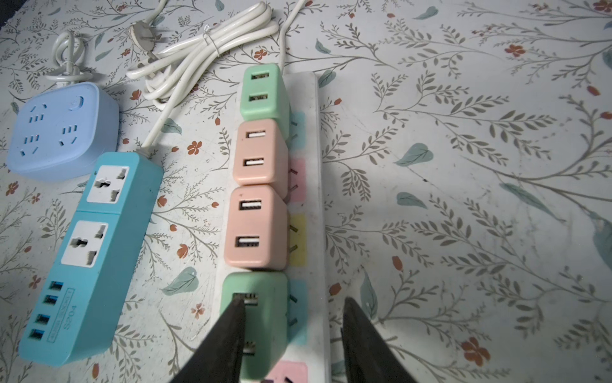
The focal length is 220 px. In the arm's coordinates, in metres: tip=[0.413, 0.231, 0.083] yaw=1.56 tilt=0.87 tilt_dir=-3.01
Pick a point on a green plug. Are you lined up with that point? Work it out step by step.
Green plug: at (268, 325)
Spot straight below the gripper: (304, 300)
Error right in the image ≈ -0.011 m
Error up in the image ≈ -0.006 m
Image right, in the arm's axes = (cos(yaw), sin(yaw)) = (cos(1.56), sin(1.56)) = (0.011, 1.000)
Image up, in the arm's axes = (-sin(yaw), cos(yaw)) = (-1.000, 0.011)
Move = error right · image right + error up · image up = -0.011 · (0.011, 1.000) + (-0.006) · (-1.000, 0.011) = (0.006, -0.011) m
Goal = tip + move = (0.413, 0.231) + (0.006, -0.011) = (0.419, 0.220) m
Length of the move = √(0.006² + (-0.011)²) = 0.013 m
Lined up (within 0.02 m)? 0.013 < 0.02, so yes
